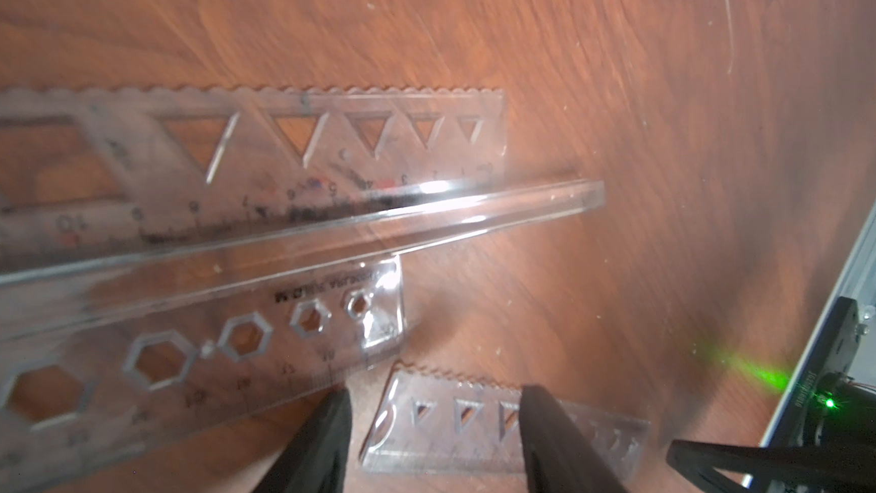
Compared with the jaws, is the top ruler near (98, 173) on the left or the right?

It's left for the top ruler near (98, 173).

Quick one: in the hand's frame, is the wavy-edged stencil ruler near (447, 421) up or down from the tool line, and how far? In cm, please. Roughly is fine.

You'd move 3 cm down.

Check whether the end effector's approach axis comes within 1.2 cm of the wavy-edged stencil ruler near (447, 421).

No

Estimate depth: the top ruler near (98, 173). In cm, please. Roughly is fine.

Looks like 7 cm.

